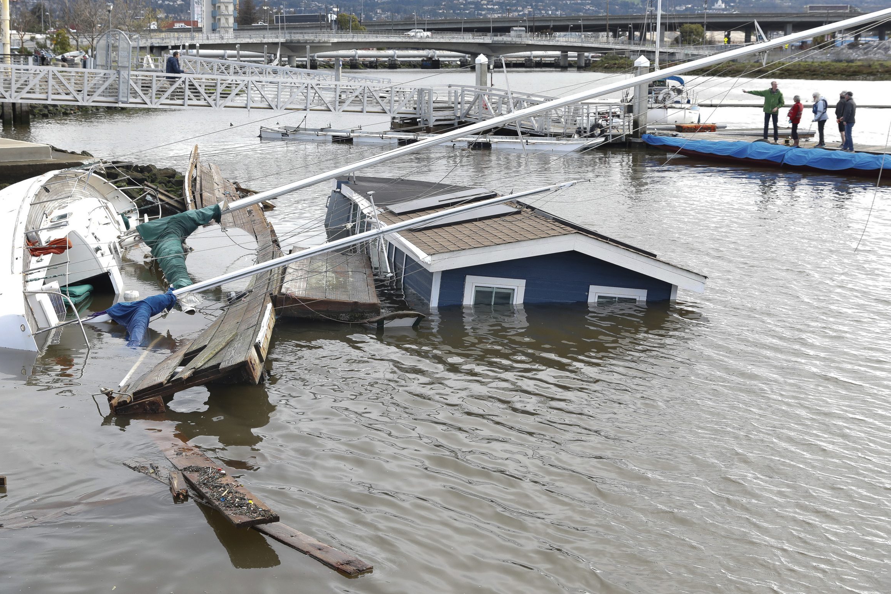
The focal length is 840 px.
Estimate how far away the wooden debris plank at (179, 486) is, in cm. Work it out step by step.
Edge pixels: (174, 470), (181, 501)
Actual size ≈ 28.8 cm
Size in the image = √((181 − 174)² + (501 − 470)²) = 32 px
Distance = focal length × actual size / size in the image = 840 × 28.8 / 32 = 756.0 cm
